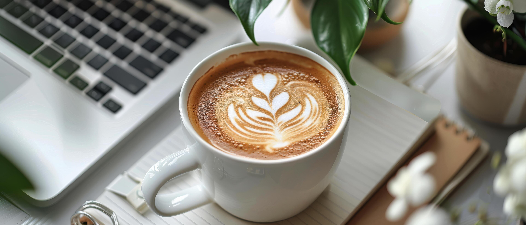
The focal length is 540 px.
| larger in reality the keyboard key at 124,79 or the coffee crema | coffee crema |
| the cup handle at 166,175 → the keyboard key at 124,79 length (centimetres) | 13.9 |
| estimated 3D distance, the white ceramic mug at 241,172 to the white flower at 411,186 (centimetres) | 8.4 |
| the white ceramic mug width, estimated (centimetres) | 9.5 |
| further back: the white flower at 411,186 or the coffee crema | coffee crema |
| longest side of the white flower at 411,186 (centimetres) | 4.0 |
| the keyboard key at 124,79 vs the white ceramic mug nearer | white ceramic mug |
